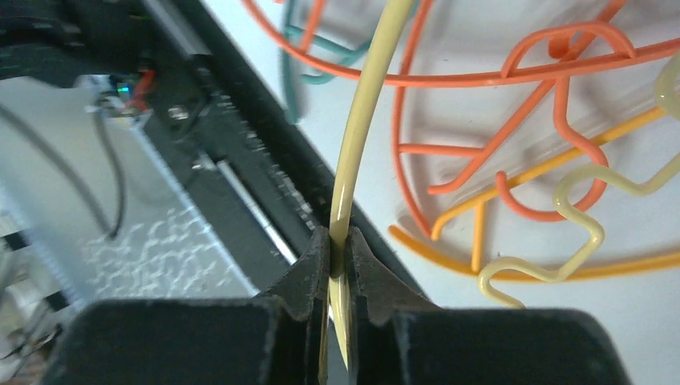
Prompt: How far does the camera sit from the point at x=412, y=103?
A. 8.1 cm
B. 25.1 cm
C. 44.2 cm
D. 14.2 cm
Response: B. 25.1 cm

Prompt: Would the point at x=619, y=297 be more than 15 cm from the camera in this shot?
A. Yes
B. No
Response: A. Yes

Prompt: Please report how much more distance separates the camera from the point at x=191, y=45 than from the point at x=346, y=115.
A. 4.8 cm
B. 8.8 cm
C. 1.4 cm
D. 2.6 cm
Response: A. 4.8 cm

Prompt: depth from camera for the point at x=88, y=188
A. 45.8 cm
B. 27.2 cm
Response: A. 45.8 cm

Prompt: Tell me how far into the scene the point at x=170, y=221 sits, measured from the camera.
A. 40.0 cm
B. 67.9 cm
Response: A. 40.0 cm

